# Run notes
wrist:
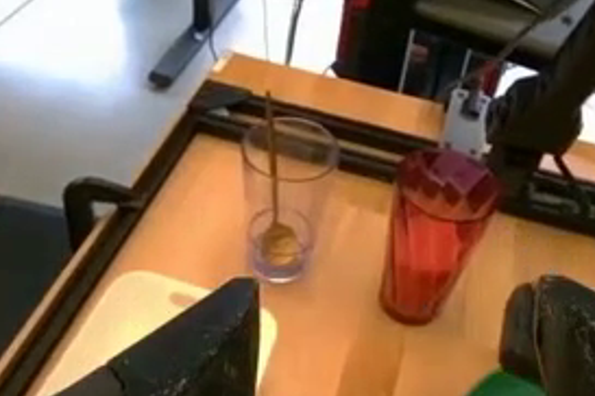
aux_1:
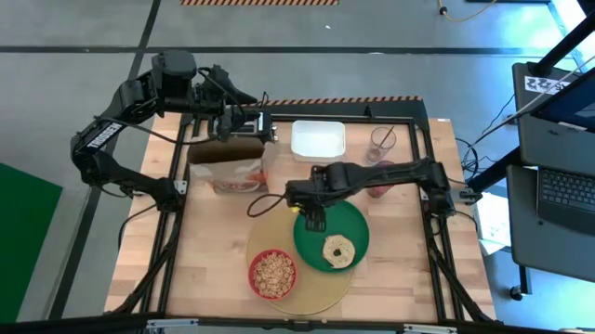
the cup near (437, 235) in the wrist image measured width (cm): 7.4
